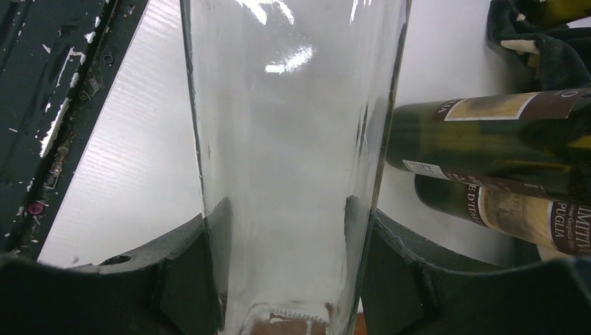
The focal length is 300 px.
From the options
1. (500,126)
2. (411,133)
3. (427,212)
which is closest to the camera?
(500,126)

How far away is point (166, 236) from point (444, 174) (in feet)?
0.798

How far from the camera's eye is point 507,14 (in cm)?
37.0

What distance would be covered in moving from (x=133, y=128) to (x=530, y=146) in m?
0.285

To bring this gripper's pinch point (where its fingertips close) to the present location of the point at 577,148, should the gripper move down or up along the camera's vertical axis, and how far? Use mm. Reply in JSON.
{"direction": "up", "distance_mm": 28}

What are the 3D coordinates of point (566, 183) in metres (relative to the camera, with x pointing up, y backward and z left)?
(-0.009, -0.179, -0.163)

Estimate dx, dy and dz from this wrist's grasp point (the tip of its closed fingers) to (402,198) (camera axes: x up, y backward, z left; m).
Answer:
(-0.019, -0.209, -0.131)

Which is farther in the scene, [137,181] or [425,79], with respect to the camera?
[425,79]

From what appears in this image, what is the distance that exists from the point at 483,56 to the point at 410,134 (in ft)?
0.637

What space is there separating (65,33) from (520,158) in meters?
0.328

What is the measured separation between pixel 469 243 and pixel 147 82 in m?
0.437

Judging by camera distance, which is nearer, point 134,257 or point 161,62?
point 134,257

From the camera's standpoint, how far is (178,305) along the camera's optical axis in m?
0.074

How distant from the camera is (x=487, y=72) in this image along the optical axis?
1.263 ft

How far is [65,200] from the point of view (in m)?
0.231

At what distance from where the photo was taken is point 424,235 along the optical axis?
38.0 cm

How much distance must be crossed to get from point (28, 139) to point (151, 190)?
90mm

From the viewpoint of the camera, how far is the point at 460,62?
366mm

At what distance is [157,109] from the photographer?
24.7 cm

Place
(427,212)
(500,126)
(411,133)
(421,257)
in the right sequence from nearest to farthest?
(421,257) < (500,126) < (411,133) < (427,212)

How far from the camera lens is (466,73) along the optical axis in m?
0.372

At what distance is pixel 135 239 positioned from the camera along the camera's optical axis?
0.253 m

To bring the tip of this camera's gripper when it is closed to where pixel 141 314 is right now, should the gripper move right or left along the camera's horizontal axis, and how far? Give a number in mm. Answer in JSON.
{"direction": "left", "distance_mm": 28}

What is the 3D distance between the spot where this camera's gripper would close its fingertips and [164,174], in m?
0.152

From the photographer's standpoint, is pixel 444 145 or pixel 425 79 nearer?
pixel 444 145

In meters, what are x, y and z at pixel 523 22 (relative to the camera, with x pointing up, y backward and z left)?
(0.181, -0.371, -0.285)

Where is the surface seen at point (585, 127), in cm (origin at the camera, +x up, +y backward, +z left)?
(2.3, -16.7, -16.3)
